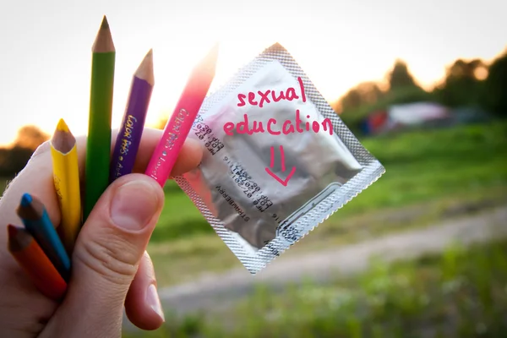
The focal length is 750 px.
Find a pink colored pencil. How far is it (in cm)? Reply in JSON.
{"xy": [182, 117], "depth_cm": 23.7}
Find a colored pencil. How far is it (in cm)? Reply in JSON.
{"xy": [100, 117], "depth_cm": 22.3}
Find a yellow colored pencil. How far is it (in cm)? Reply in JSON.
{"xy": [66, 182], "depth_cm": 22.7}
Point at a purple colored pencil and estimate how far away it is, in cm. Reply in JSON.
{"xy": [133, 120], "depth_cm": 23.1}
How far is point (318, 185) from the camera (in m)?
0.26
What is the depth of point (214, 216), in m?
0.26
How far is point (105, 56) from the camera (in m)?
0.22
